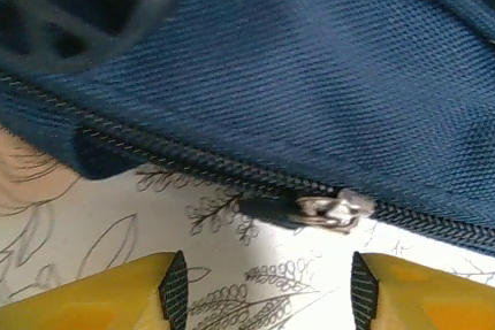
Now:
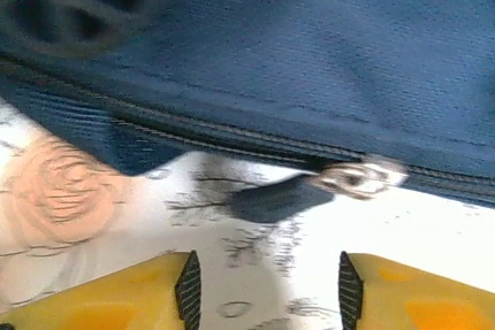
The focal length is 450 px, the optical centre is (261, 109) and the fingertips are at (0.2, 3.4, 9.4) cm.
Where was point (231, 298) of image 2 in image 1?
[192, 264]
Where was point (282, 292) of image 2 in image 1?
[241, 260]
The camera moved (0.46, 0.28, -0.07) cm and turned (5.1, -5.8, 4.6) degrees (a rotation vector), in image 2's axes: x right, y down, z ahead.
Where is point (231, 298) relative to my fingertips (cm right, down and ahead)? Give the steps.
In image 1: (192, 264)
Lens distortion: small
With the camera's turn undone = (192, 264) rotated by (-5.1, 5.8, -4.6) degrees = (251, 312)
Parallax in x = 251 - 231 = 20 px
Pixels from centre = 251 - 261 = -10 px
Depth = (focal length * move right - pixels from centre * move ahead) / parallax = (450 * 0.46 - (-10) * (-0.07)) / 20 = (207 - 0.7) / 20 = 206.3 / 20 = 10.3 cm
Right of the camera = (x - centre x) * depth / focal length = (231 - 261) * 10.3 / 450 = -0.7 cm
Down from the camera = (y - centre y) * depth / focal length = (298 - 109) * 10.3 / 450 = 4.3 cm
From the fingertips = (right, down, depth) - fingertips = (-0.7, 4.3, 10.3) - (0.2, 3.4, 9.4) = (-0.9, 0.9, 0.9) cm
If I closed now, would that point be between the fingertips? maybe
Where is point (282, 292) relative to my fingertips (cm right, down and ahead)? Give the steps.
In image 1: (241, 260)
Lens distortion: small
With the camera's turn undone = (241, 260) rotated by (-5.1, 5.8, -4.6) degrees = (301, 306)
Parallax in x = 301 - 282 = 19 px
Pixels from centre = 301 - 261 = 40 px
Depth = (focal length * move right - pixels from centre * move ahead) / parallax = (450 * 0.46 - 40 * (-0.07)) / 19 = (207 - (-2.8)) / 19 = 209.8 / 19 = 11.0 cm
Right of the camera = (x - centre x) * depth / focal length = (282 - 261) * 11.0 / 450 = 0.5 cm
Down from the camera = (y - centre y) * depth / focal length = (292 - 109) * 11.0 / 450 = 4.5 cm
From the fingertips = (right, down, depth) - fingertips = (0.5, 4.5, 11.0) - (0.2, 3.4, 9.4) = (0.3, 1.1, 1.6) cm
If I closed now, would that point be between the fingertips? maybe
